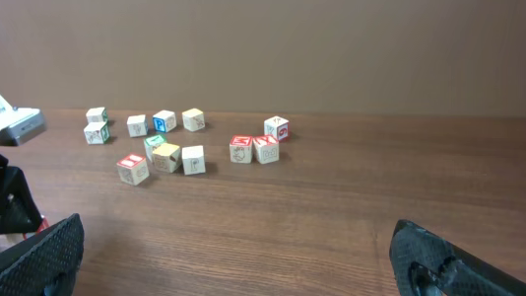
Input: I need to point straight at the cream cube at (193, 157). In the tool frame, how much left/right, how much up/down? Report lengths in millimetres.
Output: Go 63mm left and 166mm down.
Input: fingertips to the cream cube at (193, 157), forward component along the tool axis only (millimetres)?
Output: 313mm.
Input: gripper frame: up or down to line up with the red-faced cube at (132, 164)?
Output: It's down.
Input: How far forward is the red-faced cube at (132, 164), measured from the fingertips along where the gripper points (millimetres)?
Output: Close to 301mm.
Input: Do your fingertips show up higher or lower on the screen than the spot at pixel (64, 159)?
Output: In the photo, the fingertips appear lower than the spot at pixel (64, 159).
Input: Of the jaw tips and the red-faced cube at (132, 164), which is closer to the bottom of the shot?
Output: The jaw tips are closer to the bottom edge than the red-faced cube at (132, 164).
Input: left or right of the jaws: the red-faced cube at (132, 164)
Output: Hmm, left.
